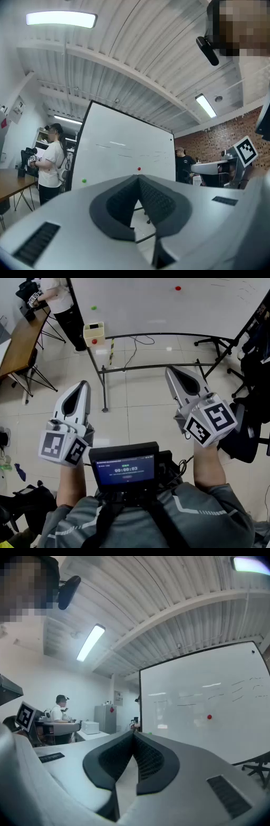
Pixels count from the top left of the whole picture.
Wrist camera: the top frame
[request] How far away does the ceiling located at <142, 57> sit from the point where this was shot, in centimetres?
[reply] Roughly 131.6 centimetres from the viewpoint.
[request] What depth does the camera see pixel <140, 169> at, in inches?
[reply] 33.5 inches or so.
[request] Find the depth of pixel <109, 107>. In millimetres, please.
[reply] I'd say 834 millimetres.
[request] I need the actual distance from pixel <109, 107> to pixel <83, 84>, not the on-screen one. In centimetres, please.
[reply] Straight line: 202.9 centimetres.
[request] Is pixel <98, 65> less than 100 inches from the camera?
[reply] Yep.
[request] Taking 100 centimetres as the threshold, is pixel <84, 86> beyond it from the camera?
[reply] Yep.
